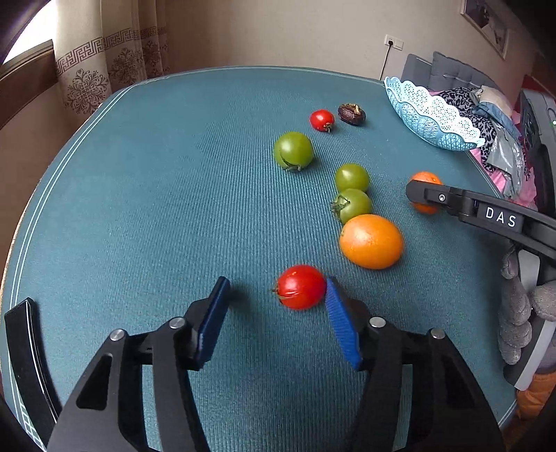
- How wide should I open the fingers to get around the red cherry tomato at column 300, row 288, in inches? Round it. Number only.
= 1
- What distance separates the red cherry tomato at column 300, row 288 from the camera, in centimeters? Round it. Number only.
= 11
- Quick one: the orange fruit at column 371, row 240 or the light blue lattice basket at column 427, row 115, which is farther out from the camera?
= light blue lattice basket
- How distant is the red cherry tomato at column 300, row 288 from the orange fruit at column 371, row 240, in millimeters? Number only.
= 53
